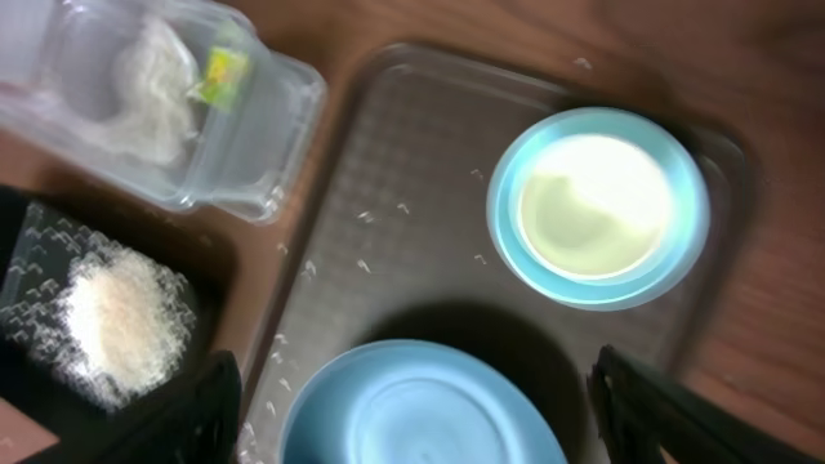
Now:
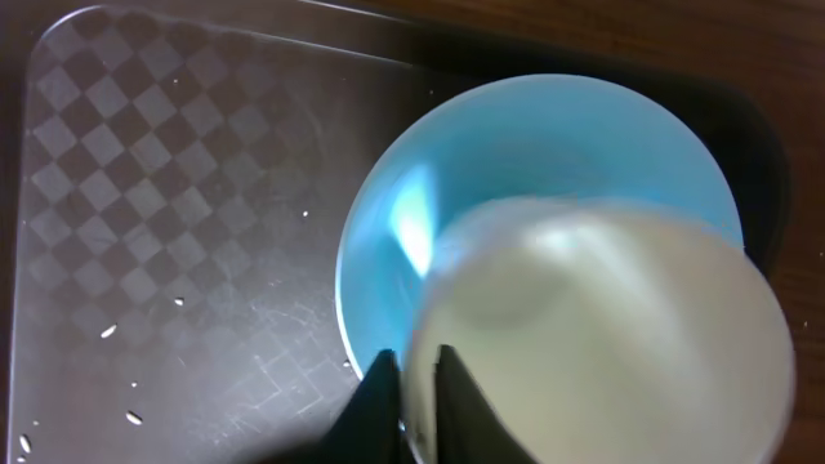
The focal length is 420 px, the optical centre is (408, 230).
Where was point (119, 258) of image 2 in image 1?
[380, 180]
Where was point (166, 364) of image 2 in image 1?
[386, 238]
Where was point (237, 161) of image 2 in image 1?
[448, 142]
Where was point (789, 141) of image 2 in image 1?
[776, 176]
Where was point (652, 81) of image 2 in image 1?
[682, 131]
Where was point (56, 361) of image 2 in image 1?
[337, 225]
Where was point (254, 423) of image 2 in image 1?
[421, 281]
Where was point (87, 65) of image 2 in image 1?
[392, 91]
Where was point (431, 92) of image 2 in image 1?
hidden
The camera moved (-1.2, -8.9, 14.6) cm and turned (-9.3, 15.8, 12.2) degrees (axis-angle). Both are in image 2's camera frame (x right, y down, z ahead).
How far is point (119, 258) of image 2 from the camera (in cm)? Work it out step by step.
Same point in image 1: (380, 180)
Lens distortion: small
With the camera's turn undone = (380, 180) rotated by (9.3, -15.8, -12.2) degrees = (237, 124)
Disparity in y = 124 − 258 = -134 px
Pixels from centre = 124 − 230 = -106 px
Depth = (focal length × move down − pixels from centre × move ahead) ÷ disparity = (420 × (-8.9) − (-106) × 14.6) ÷ (-134) = (-3738 − (-1547.6)) ÷ (-134) = -2190.4 ÷ (-134) = 16.3 cm
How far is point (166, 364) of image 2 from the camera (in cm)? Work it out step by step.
Same point in image 1: (386, 238)
Lens distortion: small
With the camera's turn undone = (386, 238) rotated by (9.3, -15.8, -12.2) degrees = (260, 186)
Disparity in y = 186 − 364 = -178 px
Pixels from centre = 186 − 230 = -44 px
Depth = (focal length × move down − pixels from centre × move ahead) ÷ disparity = (420 × (-8.9) − (-44) × 14.6) ÷ (-178) = (-3738 − (-642.4)) ÷ (-178) = -3095.6 ÷ (-178) = 17.4 cm
